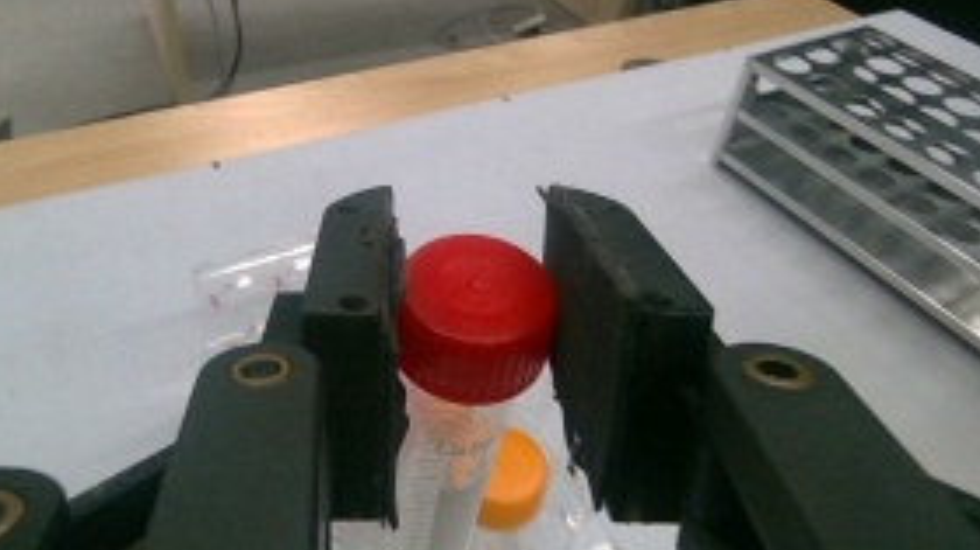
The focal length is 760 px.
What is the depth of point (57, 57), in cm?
191.7
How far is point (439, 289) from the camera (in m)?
0.10
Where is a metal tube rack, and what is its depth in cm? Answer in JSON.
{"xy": [943, 197], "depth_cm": 36.9}
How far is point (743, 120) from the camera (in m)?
0.43
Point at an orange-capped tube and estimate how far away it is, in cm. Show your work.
Location: (512, 481)
Opposite edges: (501, 530), (531, 440)
Span in pixels = √((531 − 501)² + (530 − 440)²) = 95 px
Physical span ≈ 2.0 cm
Distance = focal length × physical span / span in pixels = 760 × 2.0 / 95 = 16.0 cm
